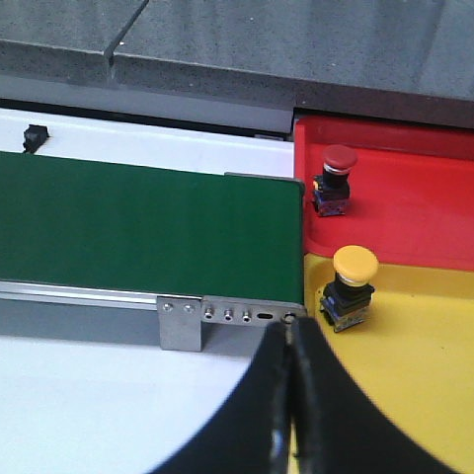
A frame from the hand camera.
Query: To bring the yellow button @ <355, 264> into the middle of the view after focusing on the metal bracket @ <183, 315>, should I tell the operator to pan left or right?
Result: Right.
Query: Suppose the camera were aimed squarely at the yellow button @ <355, 264>. Which way, right or left, should it pan to center the metal bracket?
Result: Left.
